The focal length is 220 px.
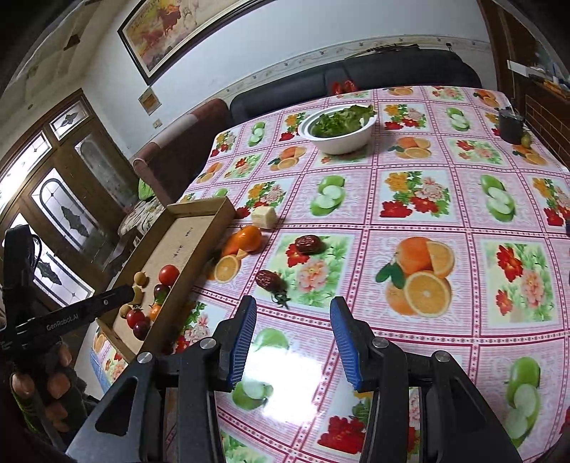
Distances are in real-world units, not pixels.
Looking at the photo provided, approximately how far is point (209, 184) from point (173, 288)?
32.6cm

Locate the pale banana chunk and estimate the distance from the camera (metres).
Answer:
(264, 217), 0.294 metres

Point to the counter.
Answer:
[462, 213]

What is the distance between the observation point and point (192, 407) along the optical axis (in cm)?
4.6

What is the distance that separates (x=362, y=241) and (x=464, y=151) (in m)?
0.262

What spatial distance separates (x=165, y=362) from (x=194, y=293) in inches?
9.41

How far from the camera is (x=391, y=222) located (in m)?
0.238

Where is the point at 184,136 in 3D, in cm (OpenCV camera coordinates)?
(-77.3, -78.6, 131.4)

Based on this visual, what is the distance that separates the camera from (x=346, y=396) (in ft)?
0.465

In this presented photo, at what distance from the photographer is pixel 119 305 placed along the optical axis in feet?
0.530

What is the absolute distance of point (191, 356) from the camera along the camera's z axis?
0.225ft

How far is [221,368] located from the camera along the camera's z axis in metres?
0.068

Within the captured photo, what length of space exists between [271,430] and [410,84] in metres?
1.583

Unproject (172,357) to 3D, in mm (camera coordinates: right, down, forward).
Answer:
(-48, 45, 71)

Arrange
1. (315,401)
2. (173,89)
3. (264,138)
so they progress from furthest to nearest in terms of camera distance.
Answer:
(173,89) → (264,138) → (315,401)

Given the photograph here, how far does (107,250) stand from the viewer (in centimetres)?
234.1

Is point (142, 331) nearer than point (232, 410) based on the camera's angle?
No

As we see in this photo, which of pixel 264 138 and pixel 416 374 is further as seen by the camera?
pixel 264 138

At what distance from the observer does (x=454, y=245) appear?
0.601ft
